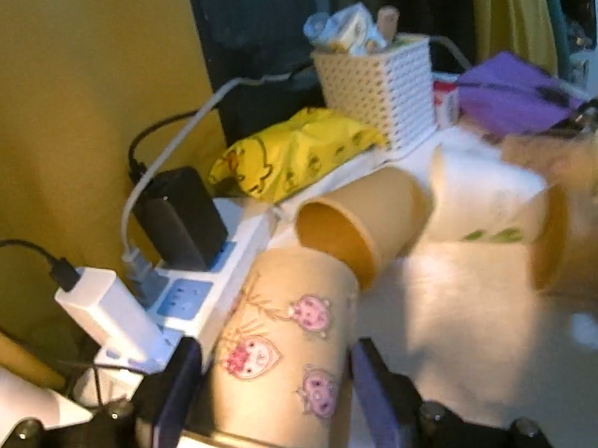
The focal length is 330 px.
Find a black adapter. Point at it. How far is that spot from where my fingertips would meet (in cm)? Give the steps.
Where the fingertips would meet: at (273, 349), depth ≈ 13.1 cm
Black adapter: at (177, 213), depth ≈ 20.6 cm
Ahead = object depth - fingertip depth = 20.6 - 13.1 = 7.5 cm
Right of the fingertips ≈ -6.2 cm
Down from the fingertips ≈ -6.6 cm
Distance = √(ahead² + right² + down²) = √(7.5² + (-6.2)² + (-6.6)²) = 11.8 cm
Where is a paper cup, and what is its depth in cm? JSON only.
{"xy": [368, 221], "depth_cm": 18.6}
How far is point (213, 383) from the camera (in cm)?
10.4
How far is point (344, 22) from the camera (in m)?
0.256
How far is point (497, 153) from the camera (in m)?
0.286
